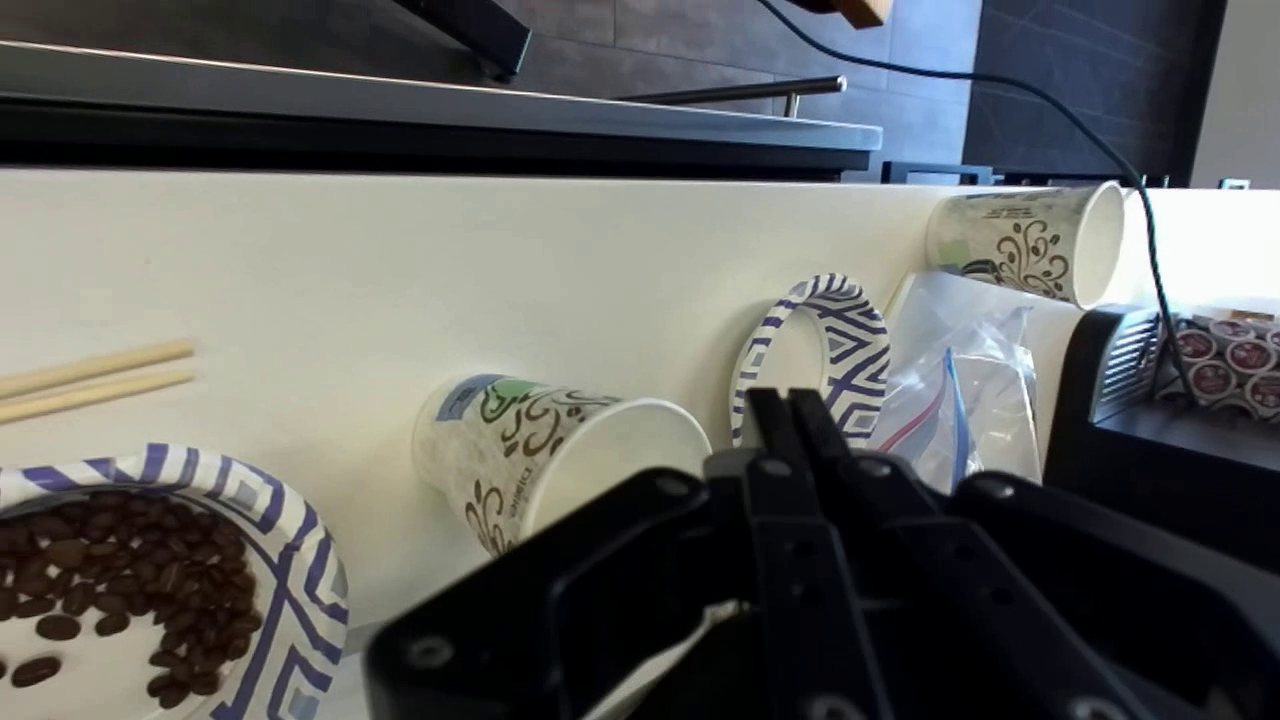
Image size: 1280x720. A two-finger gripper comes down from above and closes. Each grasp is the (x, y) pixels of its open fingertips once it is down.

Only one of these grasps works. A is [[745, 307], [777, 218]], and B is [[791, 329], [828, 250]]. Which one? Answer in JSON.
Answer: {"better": "B", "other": "finger_hits_object"}

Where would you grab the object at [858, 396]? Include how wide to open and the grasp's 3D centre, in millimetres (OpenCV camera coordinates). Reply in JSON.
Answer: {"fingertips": [[805, 326], [828, 263]], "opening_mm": 44, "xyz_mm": [111, -44, 476]}

